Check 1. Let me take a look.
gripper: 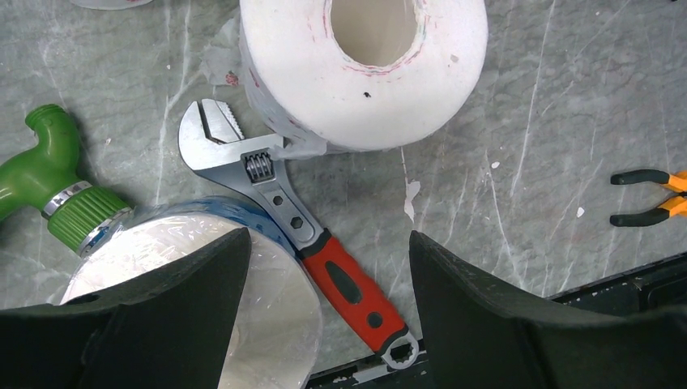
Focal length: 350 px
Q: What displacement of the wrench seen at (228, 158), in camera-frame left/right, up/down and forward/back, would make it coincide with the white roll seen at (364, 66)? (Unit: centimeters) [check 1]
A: 8.5 centimetres right, 2.9 centimetres up, 8.4 centimetres back
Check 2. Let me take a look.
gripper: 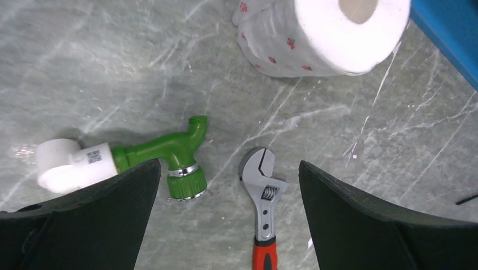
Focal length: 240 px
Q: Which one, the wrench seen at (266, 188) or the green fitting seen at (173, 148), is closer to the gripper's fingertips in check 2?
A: The green fitting
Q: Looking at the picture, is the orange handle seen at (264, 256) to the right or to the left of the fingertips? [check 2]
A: Right
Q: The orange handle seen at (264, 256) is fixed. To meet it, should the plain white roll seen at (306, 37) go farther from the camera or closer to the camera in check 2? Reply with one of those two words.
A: Farther
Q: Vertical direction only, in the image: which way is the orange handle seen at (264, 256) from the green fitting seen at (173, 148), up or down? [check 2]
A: Down
